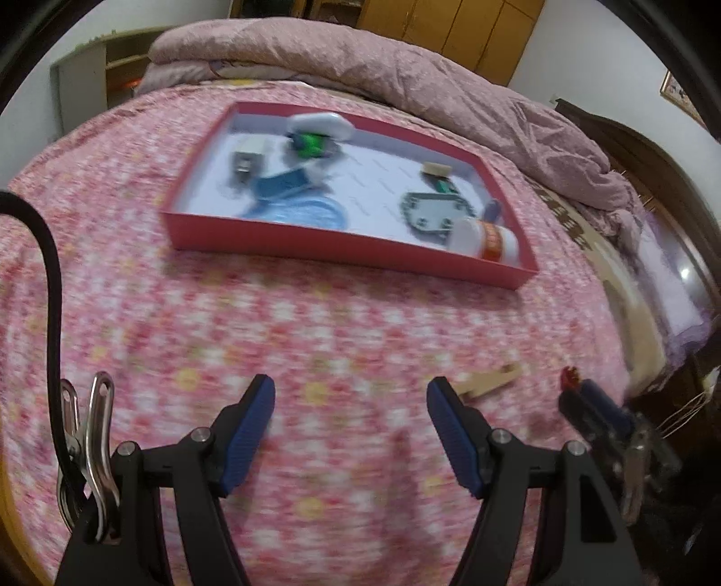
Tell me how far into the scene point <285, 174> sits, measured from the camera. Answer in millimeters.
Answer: 180 mm or so.
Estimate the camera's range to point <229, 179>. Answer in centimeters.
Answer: Looks like 18.5 cm.
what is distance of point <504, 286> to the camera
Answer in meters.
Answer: About 0.210 m.
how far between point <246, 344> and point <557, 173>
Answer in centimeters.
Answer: That's roughly 84.5 cm.
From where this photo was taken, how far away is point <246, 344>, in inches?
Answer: Somewhere near 5.4 in.
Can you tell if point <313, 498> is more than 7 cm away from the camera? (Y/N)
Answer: Y
